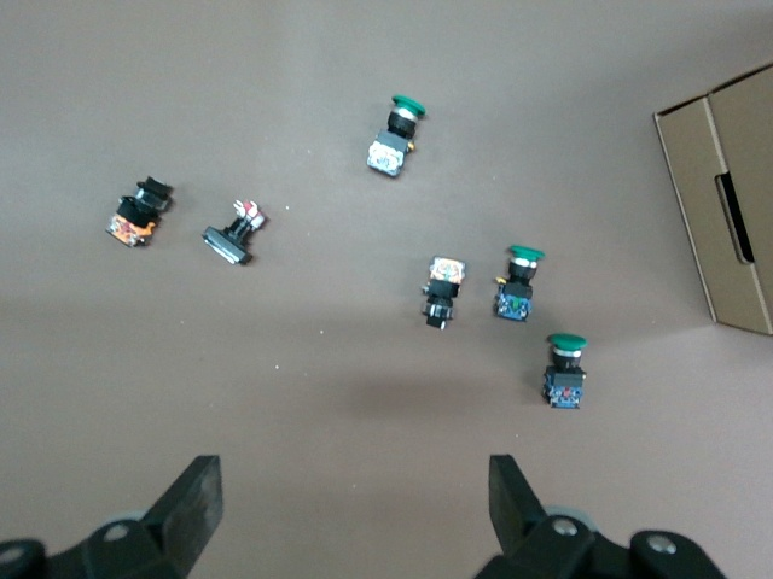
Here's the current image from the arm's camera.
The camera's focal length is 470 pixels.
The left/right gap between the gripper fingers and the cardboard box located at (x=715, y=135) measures 30.7 centimetres right.
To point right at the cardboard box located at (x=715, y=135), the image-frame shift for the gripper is up.
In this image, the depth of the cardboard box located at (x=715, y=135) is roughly 41.7 centimetres.
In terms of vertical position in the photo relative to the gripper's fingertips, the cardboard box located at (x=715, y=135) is further up.
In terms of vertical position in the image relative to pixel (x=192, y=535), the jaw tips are further up.
